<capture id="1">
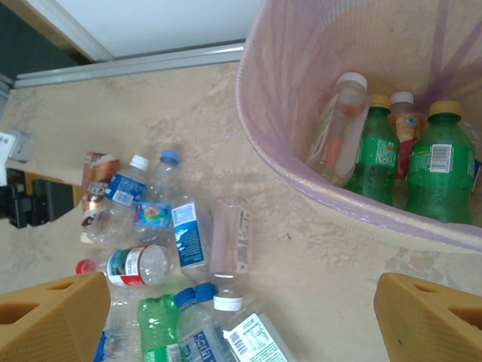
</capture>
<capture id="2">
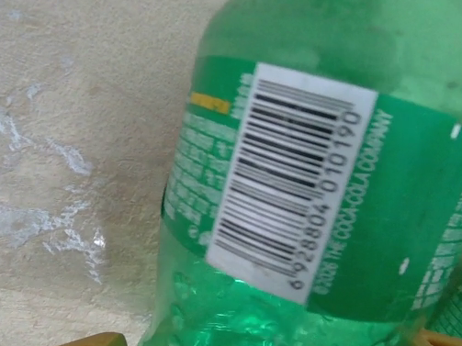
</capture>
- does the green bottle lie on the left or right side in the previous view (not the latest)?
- right
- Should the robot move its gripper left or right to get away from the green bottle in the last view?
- left
